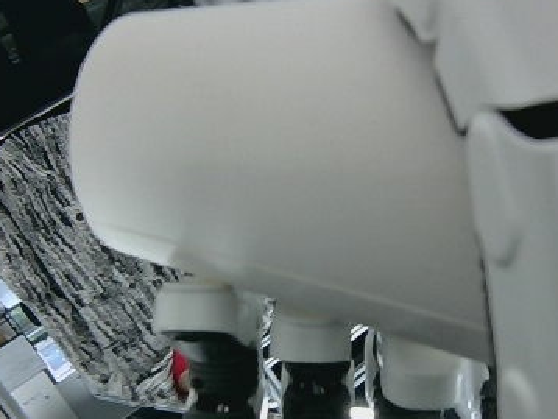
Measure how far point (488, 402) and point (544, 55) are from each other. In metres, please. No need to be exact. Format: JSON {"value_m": 0.12}
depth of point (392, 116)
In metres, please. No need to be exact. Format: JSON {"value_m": 0.11}
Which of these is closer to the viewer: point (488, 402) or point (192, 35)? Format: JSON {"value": "point (192, 35)"}
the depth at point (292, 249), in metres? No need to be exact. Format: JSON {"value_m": 0.13}
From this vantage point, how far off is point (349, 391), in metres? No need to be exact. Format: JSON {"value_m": 0.19}
